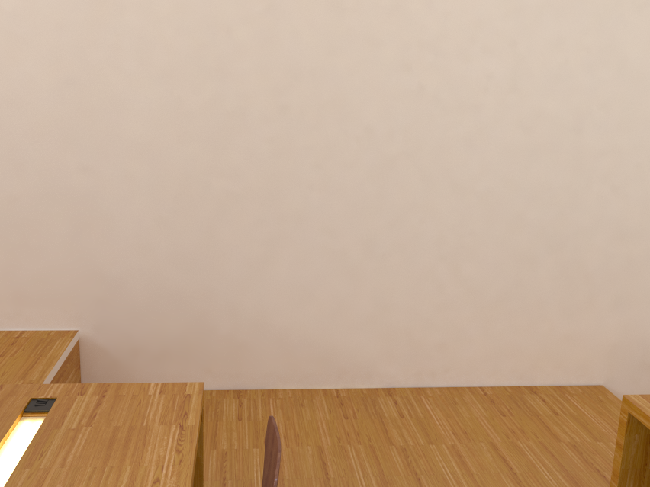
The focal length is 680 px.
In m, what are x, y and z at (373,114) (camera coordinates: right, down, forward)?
(0.27, -0.71, 3.72)

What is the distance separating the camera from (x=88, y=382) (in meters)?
3.86

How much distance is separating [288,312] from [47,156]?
1566 mm

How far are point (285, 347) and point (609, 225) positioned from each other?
6.70ft

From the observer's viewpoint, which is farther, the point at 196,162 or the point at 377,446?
the point at 196,162

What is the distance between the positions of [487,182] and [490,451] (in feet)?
4.84

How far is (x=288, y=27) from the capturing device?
11.7 ft

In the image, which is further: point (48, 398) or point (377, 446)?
point (377, 446)

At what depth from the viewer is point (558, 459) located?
3340 millimetres

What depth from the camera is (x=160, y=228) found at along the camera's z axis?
12.2 ft

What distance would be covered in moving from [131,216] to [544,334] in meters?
2.53

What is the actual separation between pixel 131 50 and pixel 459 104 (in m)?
1.79

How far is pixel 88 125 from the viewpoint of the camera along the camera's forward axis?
11.6 ft

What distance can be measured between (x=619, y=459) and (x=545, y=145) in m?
1.84

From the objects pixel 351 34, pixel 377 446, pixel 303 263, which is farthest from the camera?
pixel 303 263

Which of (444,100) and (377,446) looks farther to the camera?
(444,100)

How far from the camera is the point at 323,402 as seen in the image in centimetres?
386

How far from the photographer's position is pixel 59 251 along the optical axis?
367 cm

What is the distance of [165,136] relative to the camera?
361 cm

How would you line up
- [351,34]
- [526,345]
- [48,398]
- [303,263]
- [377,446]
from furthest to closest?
[526,345] → [303,263] → [351,34] → [377,446] → [48,398]

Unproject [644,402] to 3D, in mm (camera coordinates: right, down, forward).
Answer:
(1218, 606, 2610)

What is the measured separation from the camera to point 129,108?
3.56 metres

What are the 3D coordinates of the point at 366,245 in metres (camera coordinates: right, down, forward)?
(0.24, 0.01, 3.88)
